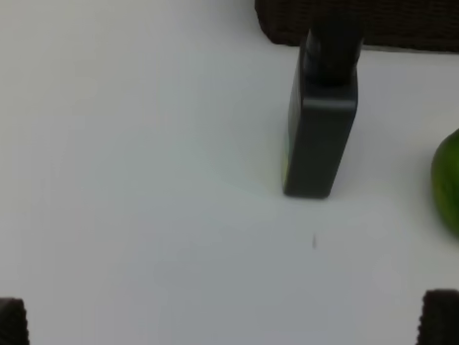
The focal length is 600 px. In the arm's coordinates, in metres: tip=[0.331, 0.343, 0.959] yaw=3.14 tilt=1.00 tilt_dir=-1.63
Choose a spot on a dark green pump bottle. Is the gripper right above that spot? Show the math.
Dark green pump bottle: at (320, 129)
Where the gripper would land: below the image
Error right in the image: about 0.082 m
Error up in the image: about 0.176 m
Image right, in the arm's axes = (cos(yaw), sin(yaw)) = (cos(3.14), sin(3.14)) = (-1.000, 0.002)
Image up, in the arm's axes = (-sin(yaw), cos(yaw)) = (-0.002, -1.000)
Move = error right * image right + error up * image up = 0.082 * (-1.000, 0.002) + 0.176 * (-0.002, -1.000) = (-0.082, -0.176) m
New position = tip + move = (0.331, 0.343) + (-0.082, -0.176) = (0.249, 0.167) m
Length of the move = sqrt((-0.082)^2 + (-0.176)^2) = 0.194 m
Lined up (within 0.02 m)? 0.194 >= 0.02, so no
